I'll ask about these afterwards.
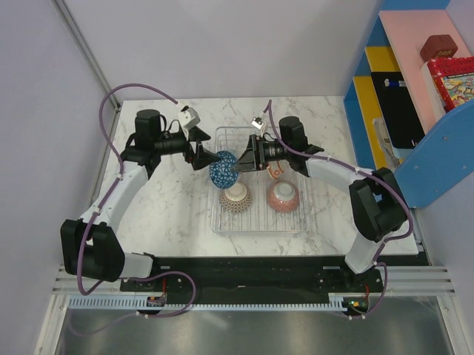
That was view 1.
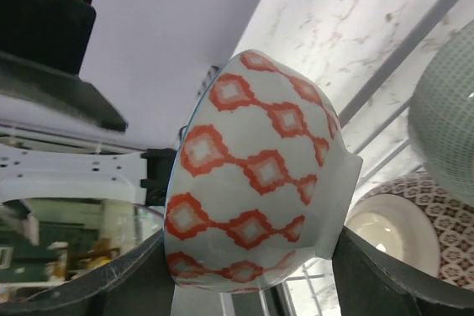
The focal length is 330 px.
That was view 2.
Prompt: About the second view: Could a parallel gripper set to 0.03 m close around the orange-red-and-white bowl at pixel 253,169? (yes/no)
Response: No

